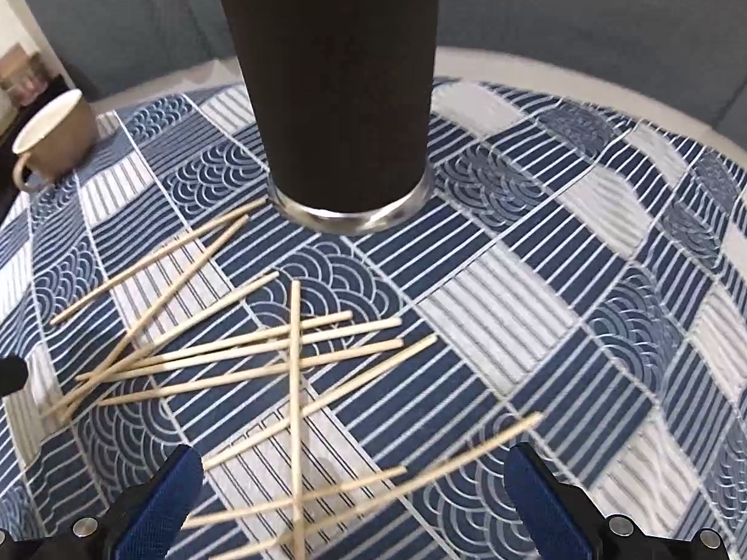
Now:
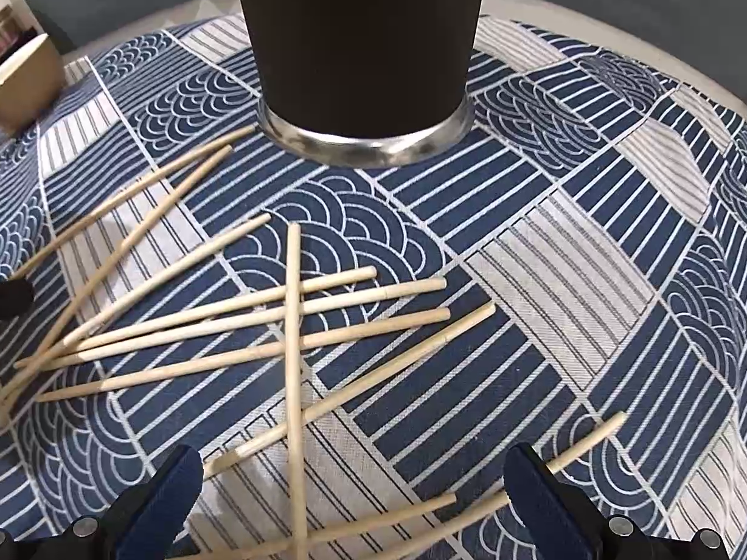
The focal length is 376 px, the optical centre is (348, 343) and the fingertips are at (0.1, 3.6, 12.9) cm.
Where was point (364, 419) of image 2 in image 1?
[342, 414]
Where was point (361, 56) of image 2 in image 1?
[338, 157]
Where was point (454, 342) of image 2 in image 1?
[406, 362]
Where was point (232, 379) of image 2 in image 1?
[253, 388]
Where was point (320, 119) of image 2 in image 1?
[313, 198]
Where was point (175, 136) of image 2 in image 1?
[203, 202]
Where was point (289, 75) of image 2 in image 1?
[289, 164]
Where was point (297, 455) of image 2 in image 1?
[296, 438]
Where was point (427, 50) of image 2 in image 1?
[387, 148]
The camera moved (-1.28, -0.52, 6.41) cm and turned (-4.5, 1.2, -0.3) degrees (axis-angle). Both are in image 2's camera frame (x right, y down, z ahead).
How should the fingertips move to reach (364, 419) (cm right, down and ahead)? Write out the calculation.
In image 1: (342, 414)
Lens distortion: small
Corrected for the turn = (342, 414) rotated by (4.5, -1.2, 0.3) degrees = (334, 384)
Parallax in y = 384 - 419 = -35 px
Pixels from centre = 384 - 343 = 41 px
Depth = (focal length * move down - pixels from centre * move ahead) / parallax = (376 * (-0.52) - 41 * 6.41) / (-35) = (-195.52 - 262.81) / (-35) = -458.33 / (-35) = 13.1 cm
Right of the camera = (x - centre x) * depth / focal length = (364 - 348) * 13.1 / 376 = 0.6 cm
Down from the camera = (y - centre y) * depth / focal length = (419 - 343) * 13.1 / 376 = 2.6 cm
Offset = (right, down, depth) - fingertips = (0.6, 2.6, 13.1) - (0.1, 3.6, 12.9) = (0.5, -1.0, 0.2) cm
Between the fingers? yes
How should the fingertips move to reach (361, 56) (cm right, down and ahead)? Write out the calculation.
In image 1: (338, 157)
Lens distortion: too large to triangulate
Depth by eye: about 11.0 cm
Right of the camera: about 0.5 cm
Down from the camera: about -10.7 cm
Offset = (right, down, depth) - fingertips = (0.5, -10.7, 11.0) - (0.1, 3.6, 12.9) = (0.4, -14.3, -1.9) cm
Between the fingers? no
